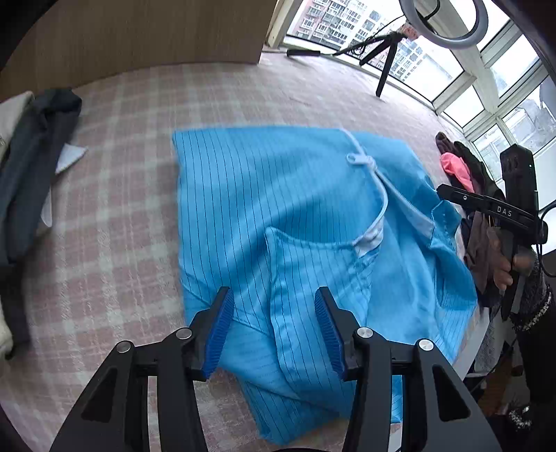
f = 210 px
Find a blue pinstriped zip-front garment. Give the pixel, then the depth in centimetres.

(278,215), 12 centimetres

